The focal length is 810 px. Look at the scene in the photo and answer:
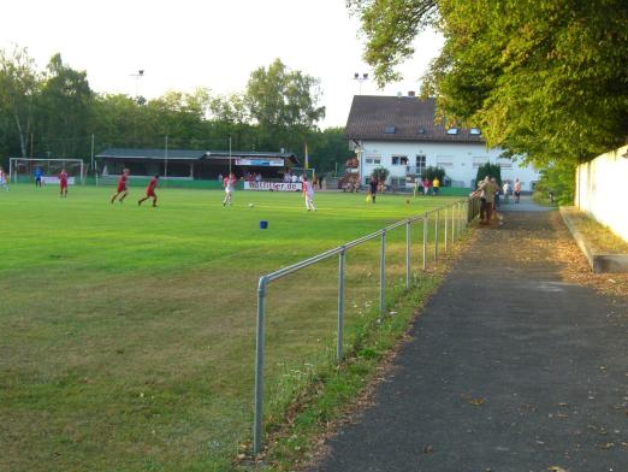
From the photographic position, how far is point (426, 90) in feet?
97.9

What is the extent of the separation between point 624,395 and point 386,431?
97.0 inches

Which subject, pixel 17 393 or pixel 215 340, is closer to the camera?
pixel 17 393

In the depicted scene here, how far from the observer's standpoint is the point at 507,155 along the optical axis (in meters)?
42.6

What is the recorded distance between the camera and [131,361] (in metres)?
7.86

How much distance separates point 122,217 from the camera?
1139 inches

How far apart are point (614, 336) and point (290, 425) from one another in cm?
520

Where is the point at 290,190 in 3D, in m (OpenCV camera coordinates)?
(-2.23, -4.29, 76.60)

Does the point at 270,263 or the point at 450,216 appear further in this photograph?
the point at 450,216

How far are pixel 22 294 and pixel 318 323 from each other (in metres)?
4.70

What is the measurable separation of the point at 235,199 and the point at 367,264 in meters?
34.8

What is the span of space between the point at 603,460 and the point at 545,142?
2688 cm

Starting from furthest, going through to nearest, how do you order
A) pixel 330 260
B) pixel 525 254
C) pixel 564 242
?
pixel 564 242 → pixel 525 254 → pixel 330 260

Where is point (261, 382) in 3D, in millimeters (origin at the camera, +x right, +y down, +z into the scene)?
(-352, 984, 5427)

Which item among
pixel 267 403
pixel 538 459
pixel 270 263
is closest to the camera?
pixel 538 459

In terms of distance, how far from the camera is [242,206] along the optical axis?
40455mm

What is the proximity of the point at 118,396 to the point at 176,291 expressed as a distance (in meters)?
5.63

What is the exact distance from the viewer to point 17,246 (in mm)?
17898

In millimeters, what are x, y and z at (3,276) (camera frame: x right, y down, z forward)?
(-5109, 662, 13231)

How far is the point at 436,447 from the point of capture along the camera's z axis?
558 centimetres

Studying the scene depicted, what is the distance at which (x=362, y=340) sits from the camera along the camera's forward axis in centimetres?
907

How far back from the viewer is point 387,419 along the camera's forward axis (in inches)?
245

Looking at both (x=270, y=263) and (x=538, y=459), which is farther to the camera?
(x=270, y=263)
